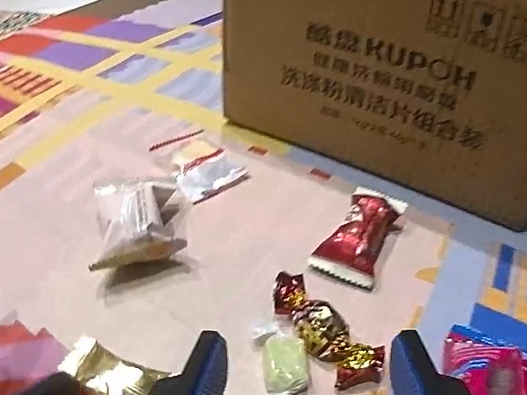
Estimate the real-world distance between the cardboard box at x=431, y=65 and the pale green candy at x=285, y=353. [cm] 16.4 centimeters
From where the camera stands, is the pale green candy at x=285, y=353 or the cardboard box at x=431, y=65 closer? the pale green candy
From this photo, how wide is the pale green candy at x=285, y=353? [cm] 1.9 centimeters
